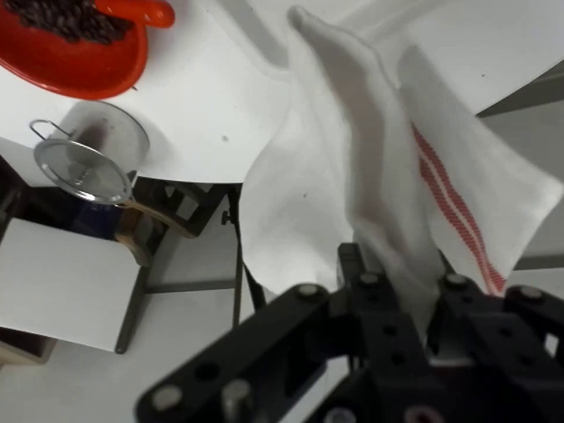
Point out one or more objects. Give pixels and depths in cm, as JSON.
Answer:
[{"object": "towel", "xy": [376, 164], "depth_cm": 14.9}]

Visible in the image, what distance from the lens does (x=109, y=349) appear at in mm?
1080

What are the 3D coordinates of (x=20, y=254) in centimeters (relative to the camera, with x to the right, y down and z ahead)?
(-64.1, 10.7, 110.1)

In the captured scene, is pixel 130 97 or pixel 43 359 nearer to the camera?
pixel 130 97

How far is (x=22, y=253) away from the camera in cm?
110.3

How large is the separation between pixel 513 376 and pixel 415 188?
73mm

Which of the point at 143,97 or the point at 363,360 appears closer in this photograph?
the point at 363,360

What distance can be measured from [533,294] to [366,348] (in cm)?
5.9

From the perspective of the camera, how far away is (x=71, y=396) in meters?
1.126

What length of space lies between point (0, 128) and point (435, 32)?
0.484 m

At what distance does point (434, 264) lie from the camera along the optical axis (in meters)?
0.135

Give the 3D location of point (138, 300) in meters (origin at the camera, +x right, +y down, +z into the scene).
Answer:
(-0.381, 0.239, 1.178)

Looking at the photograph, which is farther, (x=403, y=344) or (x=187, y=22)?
(x=187, y=22)

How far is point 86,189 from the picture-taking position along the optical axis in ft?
1.506

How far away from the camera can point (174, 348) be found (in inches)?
41.87

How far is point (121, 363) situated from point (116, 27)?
96.9cm

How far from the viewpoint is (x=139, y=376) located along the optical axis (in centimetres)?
106.1

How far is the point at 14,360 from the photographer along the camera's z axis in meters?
1.274
